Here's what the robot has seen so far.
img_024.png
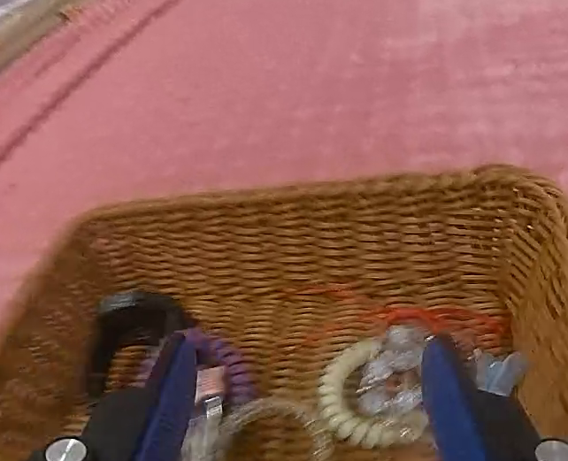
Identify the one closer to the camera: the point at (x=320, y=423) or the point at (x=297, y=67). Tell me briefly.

It looks like the point at (x=320, y=423) is nearer.

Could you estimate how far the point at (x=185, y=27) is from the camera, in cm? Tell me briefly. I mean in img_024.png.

It's 83.8 cm away.

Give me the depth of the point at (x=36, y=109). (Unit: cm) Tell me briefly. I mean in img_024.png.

That's 70.1 cm.

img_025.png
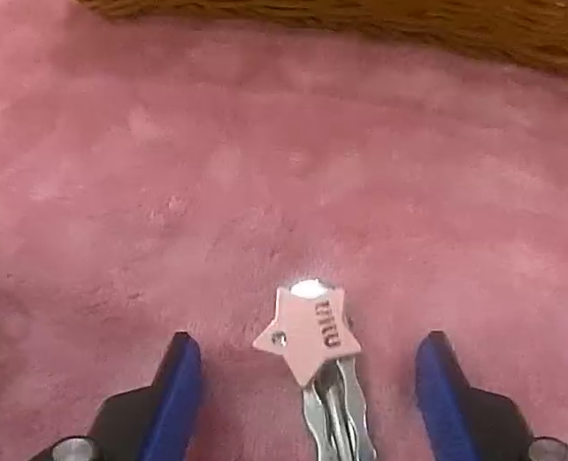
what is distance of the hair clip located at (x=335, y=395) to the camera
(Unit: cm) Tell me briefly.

It's about 11.2 cm away.

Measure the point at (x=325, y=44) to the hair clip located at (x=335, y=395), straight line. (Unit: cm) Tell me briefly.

Straight line: 12.6 cm.

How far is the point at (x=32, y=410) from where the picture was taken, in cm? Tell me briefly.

The point at (x=32, y=410) sits about 12.1 cm away.

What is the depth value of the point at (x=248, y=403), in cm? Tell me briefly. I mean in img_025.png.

11.8 cm from the camera.

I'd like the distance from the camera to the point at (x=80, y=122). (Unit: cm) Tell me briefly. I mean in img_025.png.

It's roughly 17.9 cm from the lens.

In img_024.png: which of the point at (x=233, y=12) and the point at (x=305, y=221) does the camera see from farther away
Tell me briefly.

The point at (x=233, y=12) is further away.

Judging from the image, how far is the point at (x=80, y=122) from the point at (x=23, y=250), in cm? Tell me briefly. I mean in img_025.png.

Just about 5.3 cm.

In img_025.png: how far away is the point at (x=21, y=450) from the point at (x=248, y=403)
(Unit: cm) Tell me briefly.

Around 5.9 cm.

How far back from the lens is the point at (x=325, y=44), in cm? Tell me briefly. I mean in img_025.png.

Maybe 18.7 cm.

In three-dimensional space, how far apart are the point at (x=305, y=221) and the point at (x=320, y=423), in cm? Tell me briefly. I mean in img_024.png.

My estimate is 10.9 cm.

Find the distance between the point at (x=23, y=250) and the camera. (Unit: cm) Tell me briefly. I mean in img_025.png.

Its depth is about 15.0 cm.

